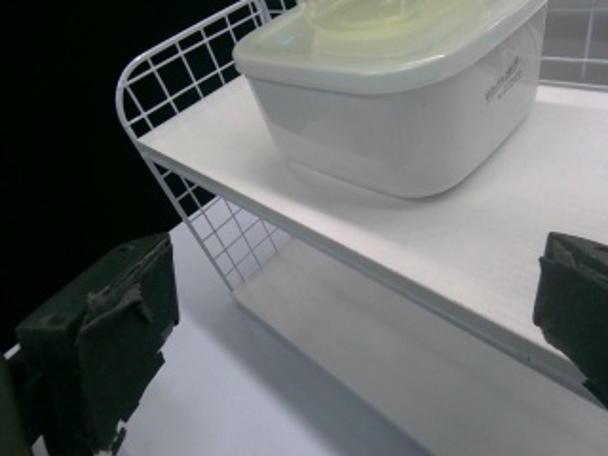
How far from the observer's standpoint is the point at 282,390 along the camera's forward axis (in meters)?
0.36

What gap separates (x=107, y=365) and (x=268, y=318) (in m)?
0.34

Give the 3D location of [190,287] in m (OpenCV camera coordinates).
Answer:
(-0.132, 0.070, 0.489)

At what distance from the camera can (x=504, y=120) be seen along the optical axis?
17.2 centimetres

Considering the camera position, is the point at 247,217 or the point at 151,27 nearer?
the point at 247,217

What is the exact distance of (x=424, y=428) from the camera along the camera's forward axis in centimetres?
28.5

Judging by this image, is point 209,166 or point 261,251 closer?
point 209,166

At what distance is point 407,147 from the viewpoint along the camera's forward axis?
0.512 feet

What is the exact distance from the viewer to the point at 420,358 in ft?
1.06

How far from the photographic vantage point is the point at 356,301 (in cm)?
38.2

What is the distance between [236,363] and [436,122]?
12.44 inches

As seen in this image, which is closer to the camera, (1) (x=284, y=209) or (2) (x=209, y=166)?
(1) (x=284, y=209)

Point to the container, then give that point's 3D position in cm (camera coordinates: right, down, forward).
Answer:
[394,105], at (3.2, -4.3, 14.4)

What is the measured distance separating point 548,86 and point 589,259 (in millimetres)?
178

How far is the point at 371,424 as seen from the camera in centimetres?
31.4

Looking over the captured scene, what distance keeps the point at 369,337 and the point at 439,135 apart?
0.776ft

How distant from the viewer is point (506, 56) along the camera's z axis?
0.15 metres

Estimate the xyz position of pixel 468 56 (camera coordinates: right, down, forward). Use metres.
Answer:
(0.055, -0.057, 0.134)
